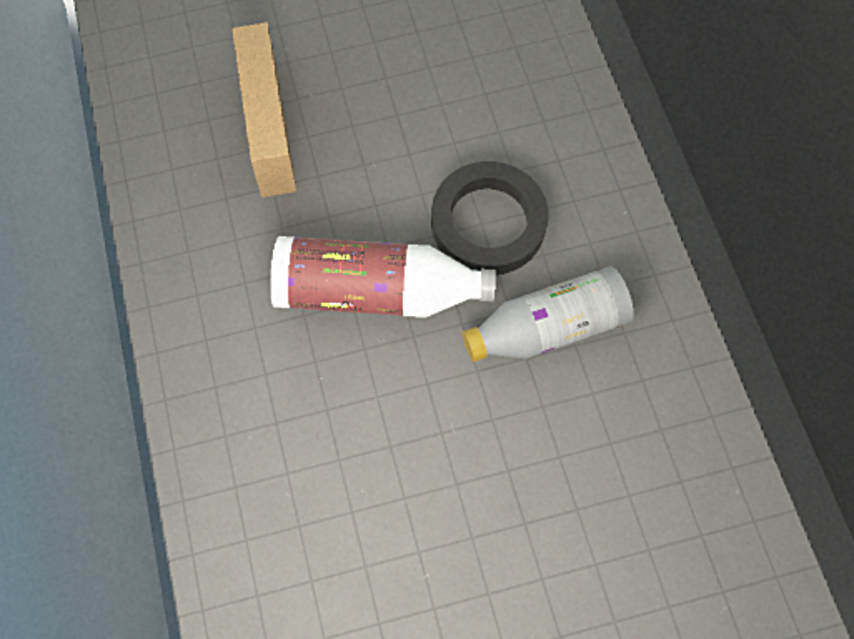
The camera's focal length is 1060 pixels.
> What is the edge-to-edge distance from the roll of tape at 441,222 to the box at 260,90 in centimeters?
13.9
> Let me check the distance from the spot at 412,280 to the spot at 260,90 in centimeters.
24.5
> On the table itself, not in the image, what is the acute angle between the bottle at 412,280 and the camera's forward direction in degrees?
88
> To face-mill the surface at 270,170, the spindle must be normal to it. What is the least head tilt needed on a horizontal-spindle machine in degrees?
0
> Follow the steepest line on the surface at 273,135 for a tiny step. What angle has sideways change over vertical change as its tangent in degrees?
90
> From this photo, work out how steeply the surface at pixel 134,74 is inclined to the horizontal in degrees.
0
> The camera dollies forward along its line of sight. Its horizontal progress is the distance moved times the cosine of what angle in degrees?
70
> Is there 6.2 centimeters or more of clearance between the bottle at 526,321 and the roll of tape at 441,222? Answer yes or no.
no
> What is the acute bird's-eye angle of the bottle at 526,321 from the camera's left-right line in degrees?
20
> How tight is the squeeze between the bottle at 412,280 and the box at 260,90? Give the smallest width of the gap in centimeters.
6.6
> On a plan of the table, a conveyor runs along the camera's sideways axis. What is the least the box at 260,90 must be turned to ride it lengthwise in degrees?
79
